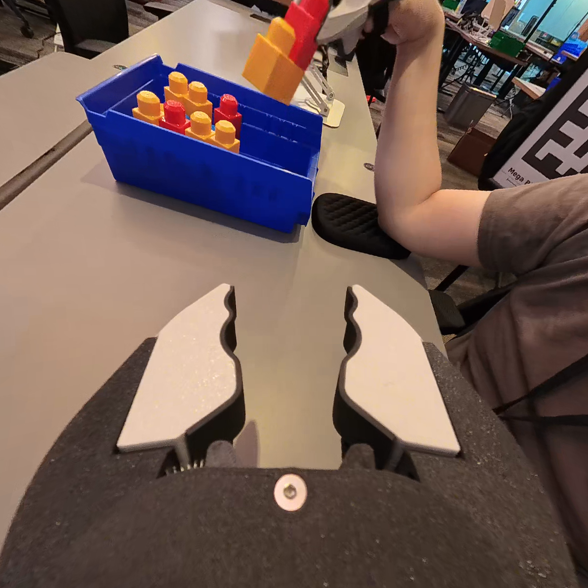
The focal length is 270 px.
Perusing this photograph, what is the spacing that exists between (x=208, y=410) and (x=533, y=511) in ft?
0.230

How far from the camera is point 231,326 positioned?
3.93 inches

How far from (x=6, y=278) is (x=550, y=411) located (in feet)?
1.933

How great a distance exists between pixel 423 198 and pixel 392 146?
0.090 m

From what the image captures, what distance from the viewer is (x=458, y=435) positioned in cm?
6.2

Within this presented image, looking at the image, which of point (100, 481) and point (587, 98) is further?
point (587, 98)

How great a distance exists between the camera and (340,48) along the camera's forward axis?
0.323 metres

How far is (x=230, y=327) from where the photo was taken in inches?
3.89

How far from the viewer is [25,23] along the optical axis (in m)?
1.936

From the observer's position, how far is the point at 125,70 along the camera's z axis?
376mm

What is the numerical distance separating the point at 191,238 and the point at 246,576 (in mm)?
374

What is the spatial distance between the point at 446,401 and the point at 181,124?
45.0 centimetres

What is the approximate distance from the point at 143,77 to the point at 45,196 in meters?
0.228

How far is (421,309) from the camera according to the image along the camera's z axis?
0.410m

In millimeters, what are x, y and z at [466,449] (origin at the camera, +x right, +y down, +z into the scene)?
(39, 35, 60)

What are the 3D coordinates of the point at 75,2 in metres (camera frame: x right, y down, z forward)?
(-0.695, -0.922, 0.890)

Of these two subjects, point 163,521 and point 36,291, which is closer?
point 163,521

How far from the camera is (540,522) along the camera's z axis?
0.158 ft

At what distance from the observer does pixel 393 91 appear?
1.290 feet

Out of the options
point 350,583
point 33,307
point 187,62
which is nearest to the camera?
point 350,583

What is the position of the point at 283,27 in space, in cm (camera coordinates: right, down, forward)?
(-0.9, -25.1, 26.5)

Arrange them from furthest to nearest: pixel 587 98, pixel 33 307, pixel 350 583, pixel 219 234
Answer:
1. pixel 587 98
2. pixel 219 234
3. pixel 33 307
4. pixel 350 583

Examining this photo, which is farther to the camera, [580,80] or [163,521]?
[580,80]
